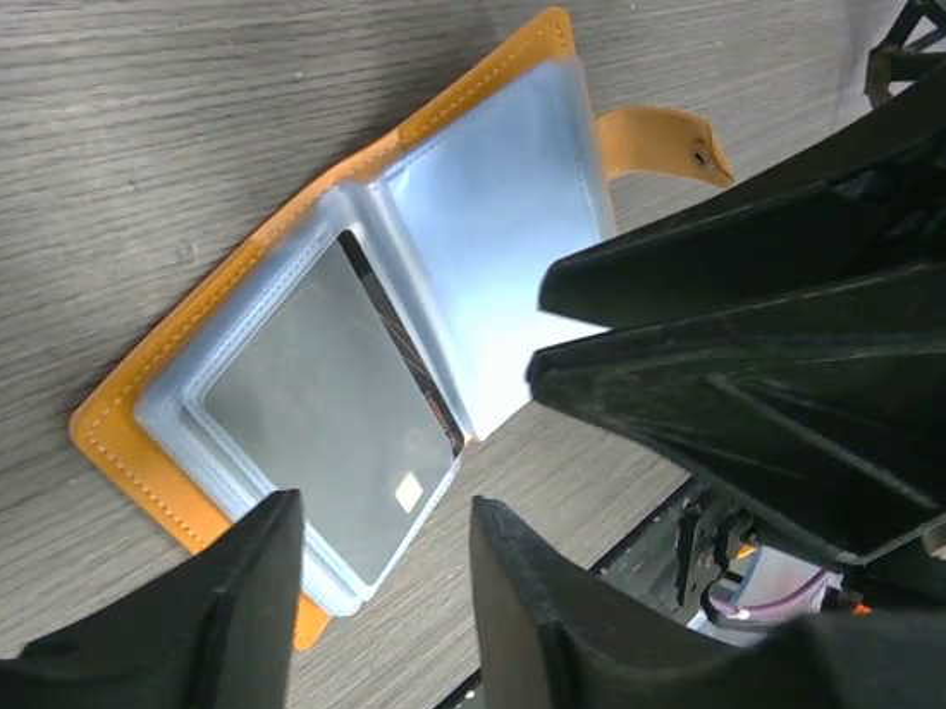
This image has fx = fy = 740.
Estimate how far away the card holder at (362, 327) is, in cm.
18.9
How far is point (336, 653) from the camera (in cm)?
23.3
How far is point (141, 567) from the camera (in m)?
0.172
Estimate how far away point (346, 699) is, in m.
0.244
